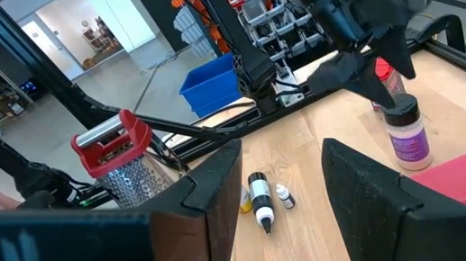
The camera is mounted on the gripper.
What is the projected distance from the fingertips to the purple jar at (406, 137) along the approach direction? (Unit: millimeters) 252 mm
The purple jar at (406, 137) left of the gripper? No
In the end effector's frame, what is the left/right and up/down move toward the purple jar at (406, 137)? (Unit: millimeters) Right 196 mm, down 127 mm
